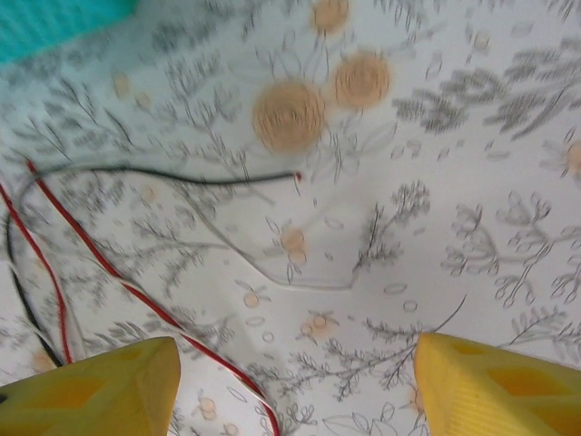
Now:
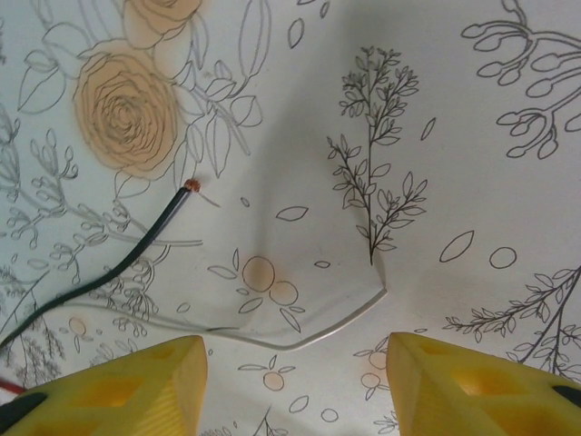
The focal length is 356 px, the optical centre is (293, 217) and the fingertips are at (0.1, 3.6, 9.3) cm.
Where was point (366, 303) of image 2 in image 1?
[336, 287]
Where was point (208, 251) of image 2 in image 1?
[274, 210]
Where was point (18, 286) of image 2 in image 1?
[127, 145]
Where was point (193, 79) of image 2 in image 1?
[337, 132]
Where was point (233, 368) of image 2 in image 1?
[233, 279]
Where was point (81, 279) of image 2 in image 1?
[177, 170]
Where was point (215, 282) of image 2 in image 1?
[263, 228]
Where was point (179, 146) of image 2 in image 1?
[303, 153]
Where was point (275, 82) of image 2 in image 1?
[373, 163]
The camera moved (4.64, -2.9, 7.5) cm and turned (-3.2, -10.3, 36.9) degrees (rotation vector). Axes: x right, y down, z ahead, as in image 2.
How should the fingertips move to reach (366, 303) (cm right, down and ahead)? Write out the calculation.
Same point in image 1: (336, 287)
Lens distortion: small
Corrected for the turn = (336, 287) rotated by (3.2, 10.3, -36.9) degrees = (427, 209)
Parallax in y = 209 - 303 = -94 px
Pixels from centre = 209 - 217 = -8 px
Depth = (focal length · move down - pixels from centre · move ahead) / parallax = (356 · (-2.9) - (-8) · 7.5) / (-94) = (-1032.4 - (-60)) / (-94) = -972.4 / (-94) = 10.3 cm
Right of the camera = (x - centre x) · depth / focal length = (366 - 293) · 10.3 / 356 = 2.1 cm
Down from the camera = (y - centre y) · depth / focal length = (303 - 217) · 10.3 / 356 = 2.5 cm
From the fingertips = (right, down, depth) - fingertips = (2.1, 2.5, 10.3) - (0.1, 3.6, 9.3) = (2.0, -1.1, 1.0) cm
Between the fingers? maybe
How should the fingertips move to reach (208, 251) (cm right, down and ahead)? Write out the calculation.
Same point in image 1: (274, 210)
Lens distortion: small
Corrected for the turn = (274, 210) rotated by (3.2, 10.3, -36.9) degrees = (327, 184)
Parallax in x = 327 - 208 = 119 px
Pixels from centre = 327 - 293 = 34 px
Depth = (focal length · move right - pixels from centre · move ahead) / parallax = (356 · 4.64 - 34 · 7.5) / 119 = (1651.84 - 255) / 119 = 1396.84 / 119 = 11.7 cm
Right of the camera = (x - centre x) · depth / focal length = (208 - 293) · 11.7 / 356 = -2.8 cm
Down from the camera = (y - centre y) · depth / focal length = (251 - 217) · 11.7 / 356 = 1.1 cm
From the fingertips = (right, down, depth) - fingertips = (-2.8, 1.1, 11.7) - (0.1, 3.6, 9.3) = (-2.9, -2.5, 2.4) cm
Between the fingers? no
